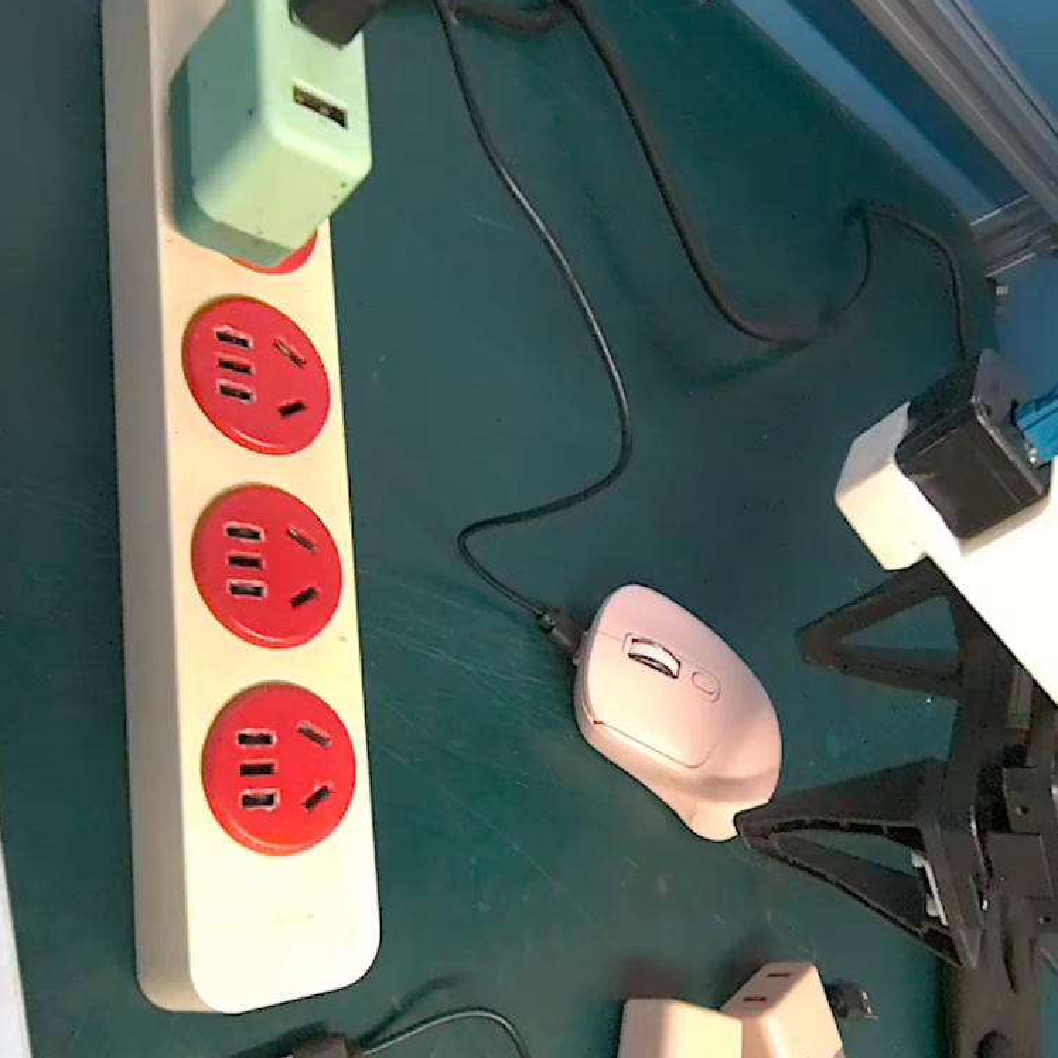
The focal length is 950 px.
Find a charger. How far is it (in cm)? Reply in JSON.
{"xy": [269, 126], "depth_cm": 19.1}
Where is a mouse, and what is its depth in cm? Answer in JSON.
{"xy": [672, 709], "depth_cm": 32.5}
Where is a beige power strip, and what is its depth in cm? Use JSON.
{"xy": [236, 642], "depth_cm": 20.9}
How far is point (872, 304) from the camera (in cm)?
56.4
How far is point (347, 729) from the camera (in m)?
0.22
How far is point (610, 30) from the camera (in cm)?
41.4
